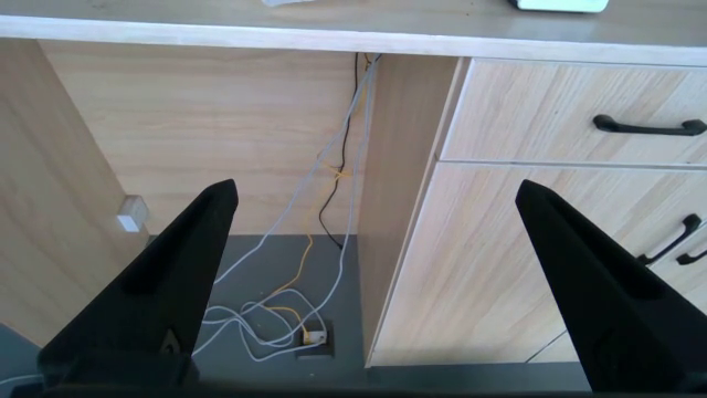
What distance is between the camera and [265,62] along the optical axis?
846 mm

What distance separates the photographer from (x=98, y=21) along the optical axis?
1.045ft

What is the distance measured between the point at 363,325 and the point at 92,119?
0.941 metres

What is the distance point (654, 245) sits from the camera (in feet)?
2.067

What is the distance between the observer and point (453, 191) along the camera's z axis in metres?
0.498

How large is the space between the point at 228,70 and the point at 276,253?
2.077ft

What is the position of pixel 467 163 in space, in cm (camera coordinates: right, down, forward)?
(15.0, -5.7, 47.1)

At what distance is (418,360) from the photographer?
3.137ft

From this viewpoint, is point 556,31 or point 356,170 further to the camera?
point 356,170

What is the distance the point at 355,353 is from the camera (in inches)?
42.95

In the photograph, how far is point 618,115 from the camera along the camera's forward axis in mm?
423

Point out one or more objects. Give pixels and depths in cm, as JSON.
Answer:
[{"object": "drawer handle", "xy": [650, 129], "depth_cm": 41.2}]

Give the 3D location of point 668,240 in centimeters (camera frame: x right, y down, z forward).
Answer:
(54.8, 5.7, 62.4)

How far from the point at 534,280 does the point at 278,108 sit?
710 mm

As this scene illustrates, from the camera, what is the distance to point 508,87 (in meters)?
0.386

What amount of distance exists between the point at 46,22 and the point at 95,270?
893 millimetres

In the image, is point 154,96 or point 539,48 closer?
point 539,48

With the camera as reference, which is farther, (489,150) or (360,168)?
(360,168)
